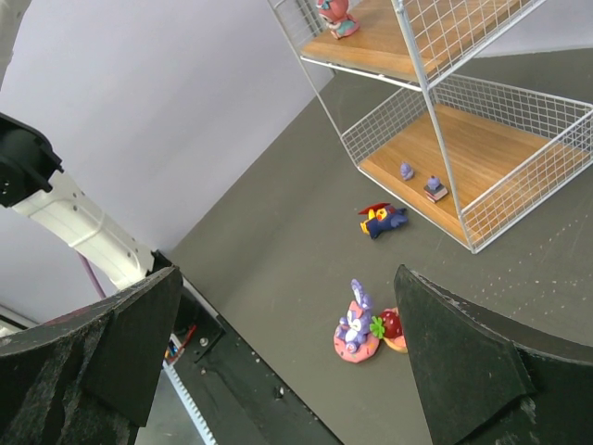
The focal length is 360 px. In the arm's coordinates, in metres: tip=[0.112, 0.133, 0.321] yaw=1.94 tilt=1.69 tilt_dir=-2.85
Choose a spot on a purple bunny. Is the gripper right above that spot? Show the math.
Purple bunny: at (353, 329)
Going straight down, the gripper lands: below the picture
Gap right in the picture ≈ -0.074 m
Gap up in the picture ≈ 0.150 m
Picture right, in the arm's axes = (cos(yaw), sin(yaw)) = (cos(1.94), sin(1.94)) = (-0.361, 0.933)
Picture up, in the arm's axes = (-sin(yaw), cos(yaw)) = (-0.933, -0.361)
Move = gap right · picture right + gap up · picture up = -0.074 · (-0.361, 0.933) + 0.150 · (-0.933, -0.361) = (-0.113, -0.123) m
New position = tip + move = (0.112, 0.133) + (-0.113, -0.123) = (-0.001, 0.010) m
Length of the move = √((-0.113)² + (-0.123)²) = 0.167 m
Lined up (within 0.02 m)? 0.167 ≥ 0.02, so no
